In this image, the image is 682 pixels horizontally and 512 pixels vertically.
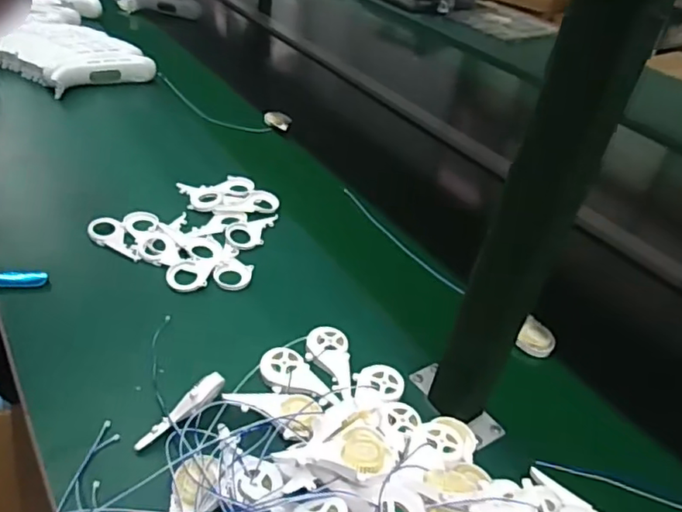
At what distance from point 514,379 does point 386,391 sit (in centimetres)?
19.5

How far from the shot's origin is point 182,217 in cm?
76.9

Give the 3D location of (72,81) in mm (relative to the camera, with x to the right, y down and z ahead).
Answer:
(-511, -332, 1047)

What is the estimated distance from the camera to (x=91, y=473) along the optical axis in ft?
1.54

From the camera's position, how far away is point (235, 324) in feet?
2.09

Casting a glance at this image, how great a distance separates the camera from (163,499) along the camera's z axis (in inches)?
17.69

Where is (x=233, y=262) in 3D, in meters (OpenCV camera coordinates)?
(-0.136, 0.009, 0.707)

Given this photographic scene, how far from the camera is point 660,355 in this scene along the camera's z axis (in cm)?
121.5

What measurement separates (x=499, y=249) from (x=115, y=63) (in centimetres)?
90.9

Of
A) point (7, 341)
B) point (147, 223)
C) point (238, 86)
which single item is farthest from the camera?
point (238, 86)

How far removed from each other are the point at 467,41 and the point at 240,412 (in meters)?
1.56

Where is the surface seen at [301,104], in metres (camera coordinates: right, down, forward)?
(-0.167, -0.636, 2.377)

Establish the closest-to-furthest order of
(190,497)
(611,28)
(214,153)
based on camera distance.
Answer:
(611,28)
(190,497)
(214,153)

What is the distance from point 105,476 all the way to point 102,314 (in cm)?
20.2

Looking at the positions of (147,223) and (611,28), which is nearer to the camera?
(611,28)

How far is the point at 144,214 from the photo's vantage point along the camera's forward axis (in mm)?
762

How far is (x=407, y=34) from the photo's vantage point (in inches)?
73.45

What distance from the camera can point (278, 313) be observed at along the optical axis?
0.66 metres

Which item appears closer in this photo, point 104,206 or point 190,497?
point 190,497

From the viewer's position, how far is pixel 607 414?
2.164 feet

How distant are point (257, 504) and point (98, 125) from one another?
781mm

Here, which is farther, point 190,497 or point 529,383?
point 529,383

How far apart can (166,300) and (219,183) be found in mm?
263
